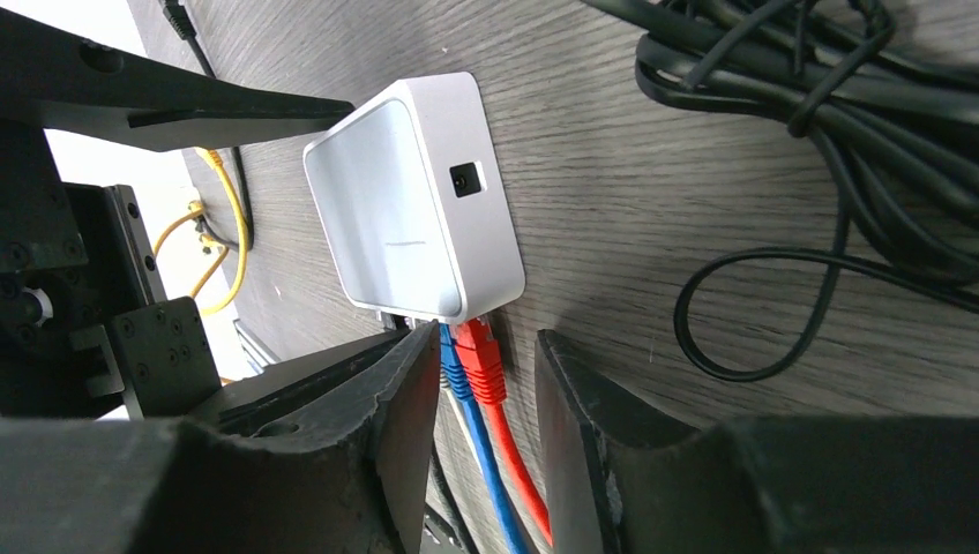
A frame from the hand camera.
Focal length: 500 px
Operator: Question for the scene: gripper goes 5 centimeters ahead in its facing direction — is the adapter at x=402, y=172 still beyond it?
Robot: No.
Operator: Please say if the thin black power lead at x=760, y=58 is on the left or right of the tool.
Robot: Right.
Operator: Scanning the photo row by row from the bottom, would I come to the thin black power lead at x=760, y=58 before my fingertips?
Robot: No.
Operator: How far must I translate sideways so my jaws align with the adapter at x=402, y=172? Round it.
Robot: Left by 2 centimeters.
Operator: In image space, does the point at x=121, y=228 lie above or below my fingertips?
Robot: Above.
